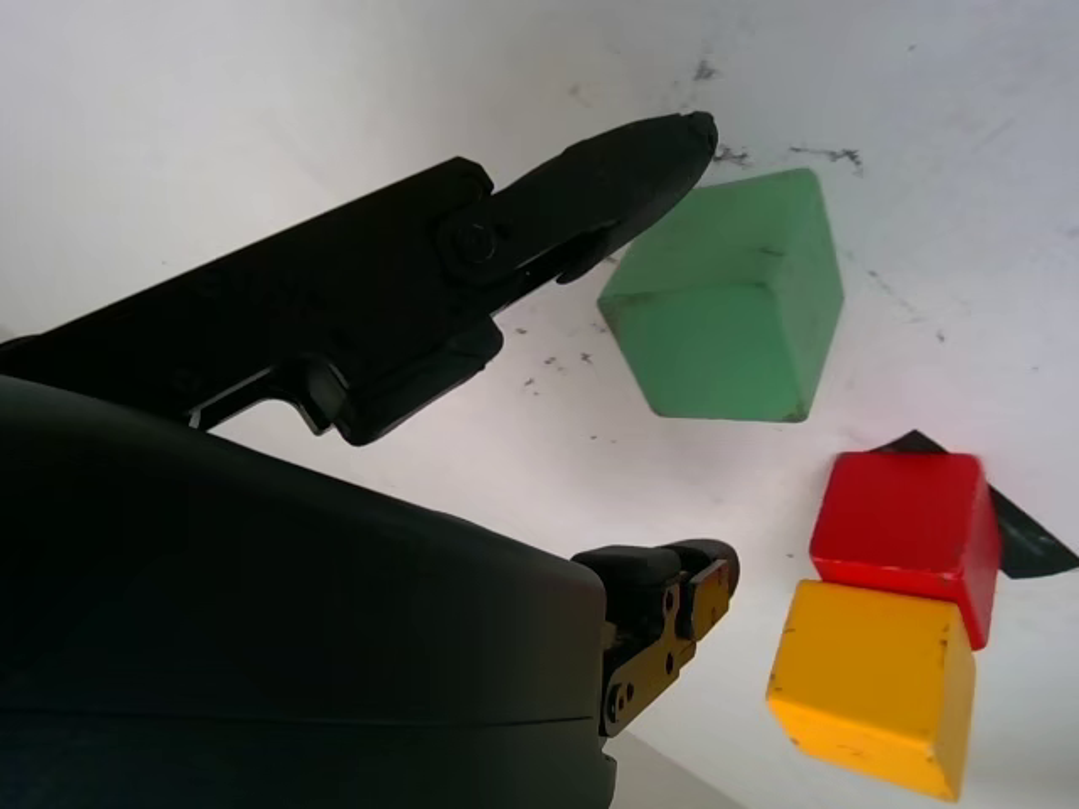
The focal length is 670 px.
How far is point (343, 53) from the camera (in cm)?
21.9
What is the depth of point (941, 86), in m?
0.142
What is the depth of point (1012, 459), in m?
0.208
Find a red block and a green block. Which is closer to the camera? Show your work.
Red block: pixel (906, 521), depth ≈ 21.0 cm
Green block: pixel (727, 305), depth ≈ 15.2 cm
Compare the depths: 15.2 < 21.0
Answer: green block
